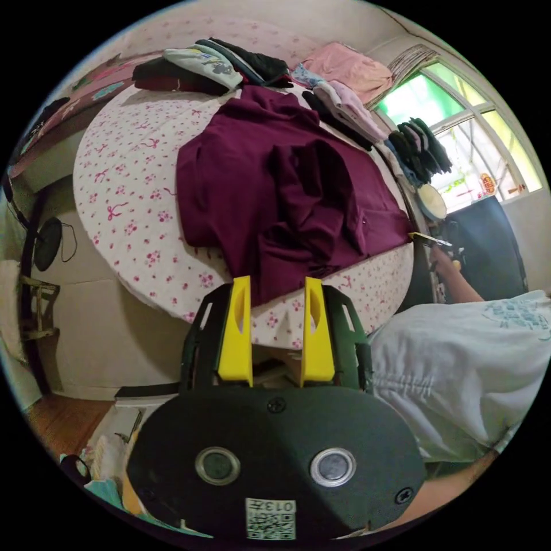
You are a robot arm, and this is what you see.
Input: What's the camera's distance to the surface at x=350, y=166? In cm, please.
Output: ~45.5 cm.
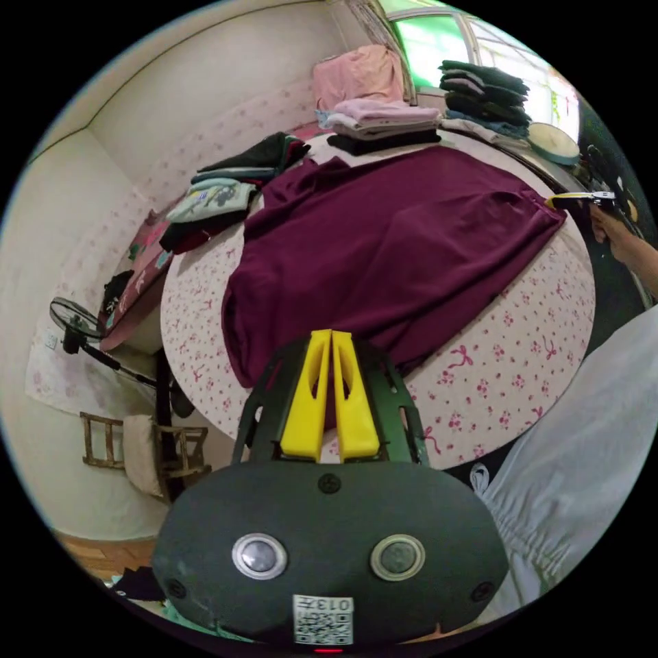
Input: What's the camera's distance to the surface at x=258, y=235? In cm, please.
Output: ~40.6 cm.
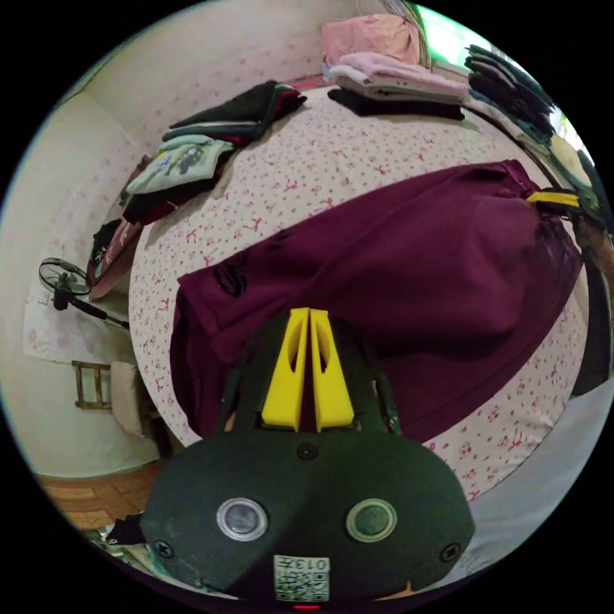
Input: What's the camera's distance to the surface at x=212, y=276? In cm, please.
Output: ~23.9 cm.
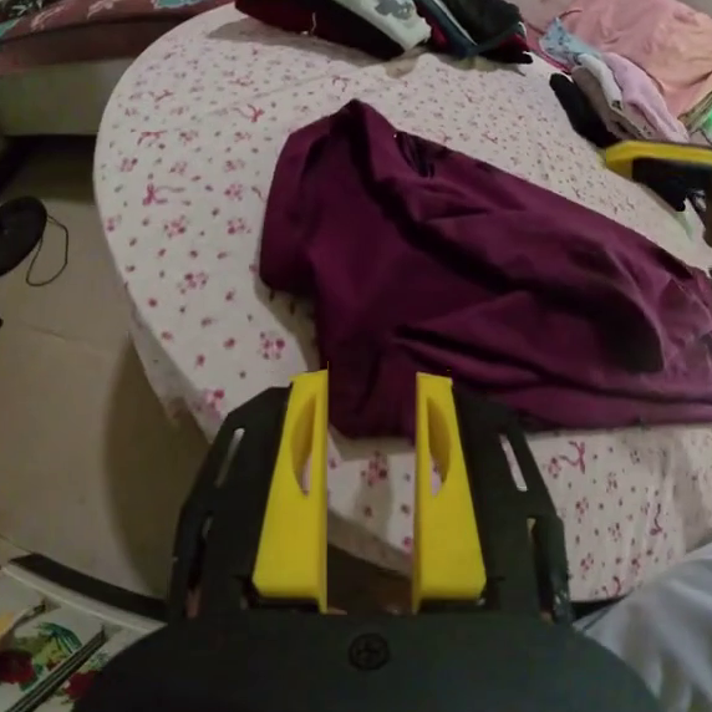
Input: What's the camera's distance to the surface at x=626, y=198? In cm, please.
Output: ~52.4 cm.
